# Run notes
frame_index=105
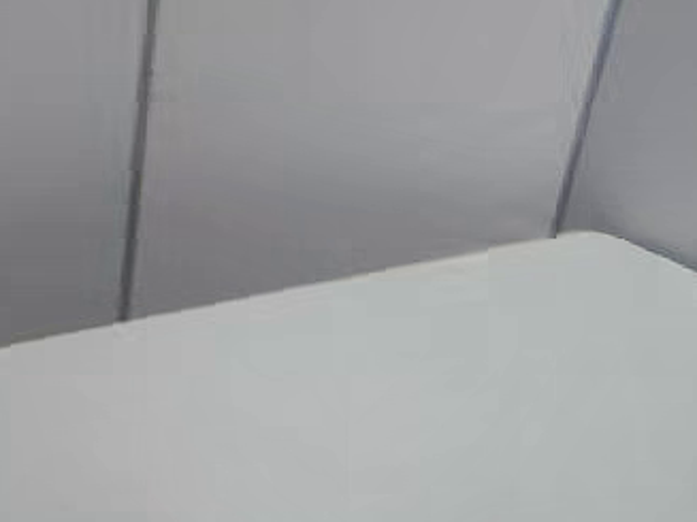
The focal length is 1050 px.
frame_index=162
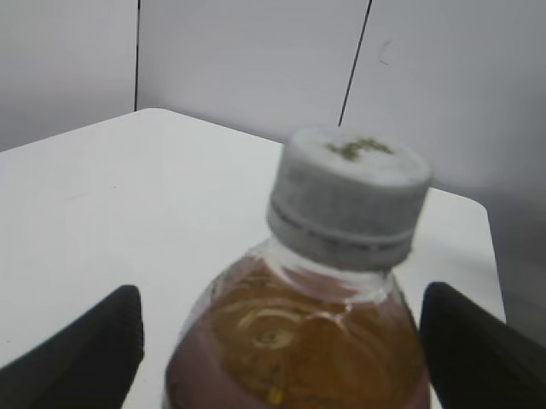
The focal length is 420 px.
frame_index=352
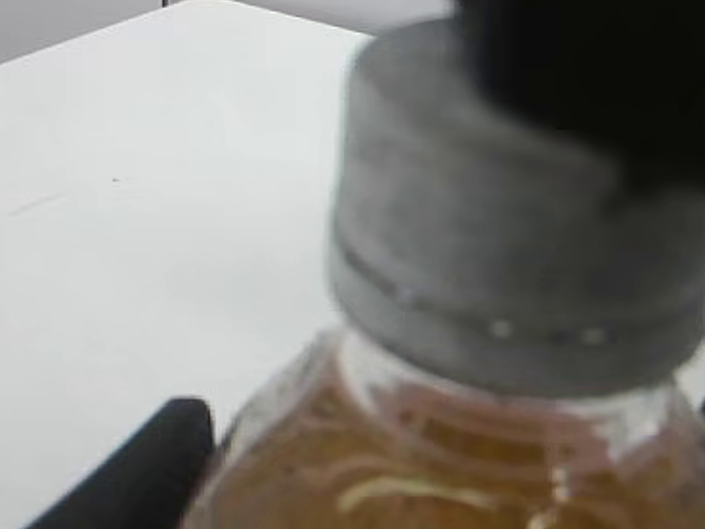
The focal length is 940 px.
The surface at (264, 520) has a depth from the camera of 81 mm.
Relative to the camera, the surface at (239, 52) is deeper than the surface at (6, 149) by 142 mm.
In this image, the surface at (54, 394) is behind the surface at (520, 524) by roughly 271 mm.
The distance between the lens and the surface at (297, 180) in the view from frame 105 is 680 mm.
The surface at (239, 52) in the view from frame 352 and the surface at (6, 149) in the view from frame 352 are 195 mm apart.
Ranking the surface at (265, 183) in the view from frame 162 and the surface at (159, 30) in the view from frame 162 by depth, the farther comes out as the surface at (159, 30) in the view from frame 162.
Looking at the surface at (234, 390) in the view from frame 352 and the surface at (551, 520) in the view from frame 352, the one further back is the surface at (234, 390) in the view from frame 352.
